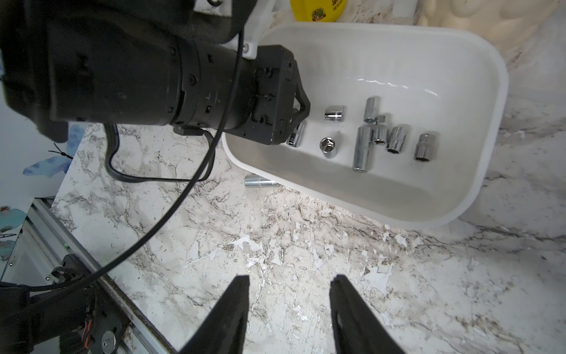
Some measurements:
Before approaching the small chrome steel socket seen at (425, 145), the arm must first move 5.7 inches right and 0.9 inches up.
Depth-wise, along the approach, the small chrome steel socket seen at (425, 145) lies in front of the fingers by 5.3 inches.
